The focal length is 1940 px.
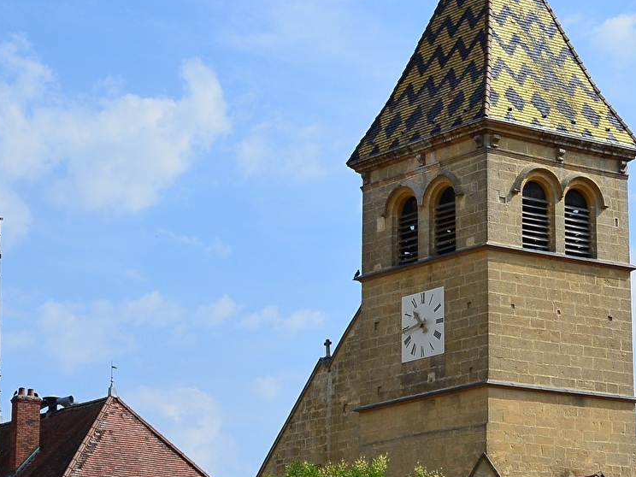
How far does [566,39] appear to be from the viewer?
132ft

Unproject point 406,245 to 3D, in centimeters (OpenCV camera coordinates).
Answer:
(179, 15, 3910)

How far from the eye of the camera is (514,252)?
121ft

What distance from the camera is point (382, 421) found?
125 feet

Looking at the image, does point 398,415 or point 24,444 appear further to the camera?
point 24,444

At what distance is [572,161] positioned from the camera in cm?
3805

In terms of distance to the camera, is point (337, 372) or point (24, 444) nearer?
point (337, 372)

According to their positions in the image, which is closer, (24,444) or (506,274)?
(506,274)

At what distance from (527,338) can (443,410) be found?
6.94ft

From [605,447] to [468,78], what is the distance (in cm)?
775

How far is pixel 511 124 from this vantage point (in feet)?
122

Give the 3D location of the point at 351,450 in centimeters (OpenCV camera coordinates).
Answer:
(69, 432, 3973)

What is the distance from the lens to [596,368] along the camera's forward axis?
37.2 metres

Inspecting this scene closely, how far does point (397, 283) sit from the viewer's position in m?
38.7

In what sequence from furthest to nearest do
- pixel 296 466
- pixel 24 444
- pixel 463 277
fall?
pixel 24 444, pixel 463 277, pixel 296 466

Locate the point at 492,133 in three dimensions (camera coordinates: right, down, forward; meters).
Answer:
(3.36, -2.01, 37.08)

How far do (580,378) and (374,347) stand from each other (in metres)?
4.46

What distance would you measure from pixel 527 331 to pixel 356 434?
489 centimetres

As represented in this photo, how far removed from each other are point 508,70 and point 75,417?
17.3 m

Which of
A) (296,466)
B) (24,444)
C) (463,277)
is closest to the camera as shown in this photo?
(296,466)

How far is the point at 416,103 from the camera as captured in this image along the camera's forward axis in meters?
39.5

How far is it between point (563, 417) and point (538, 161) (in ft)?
16.6

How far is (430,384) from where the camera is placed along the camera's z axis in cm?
3719
